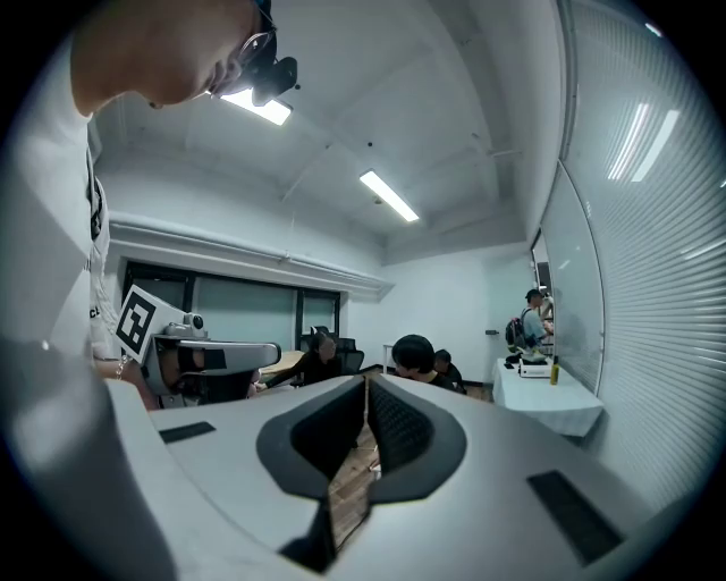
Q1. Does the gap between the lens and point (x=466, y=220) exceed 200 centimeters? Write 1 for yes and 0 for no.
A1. 1

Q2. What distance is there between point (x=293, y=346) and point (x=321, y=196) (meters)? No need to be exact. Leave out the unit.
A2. 2.59

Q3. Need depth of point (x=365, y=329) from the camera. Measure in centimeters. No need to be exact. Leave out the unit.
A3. 364

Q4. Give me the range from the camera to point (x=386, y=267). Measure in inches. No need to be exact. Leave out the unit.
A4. 155

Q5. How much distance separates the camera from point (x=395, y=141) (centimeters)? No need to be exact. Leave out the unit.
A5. 169

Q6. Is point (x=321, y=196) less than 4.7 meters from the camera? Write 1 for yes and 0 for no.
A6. 1

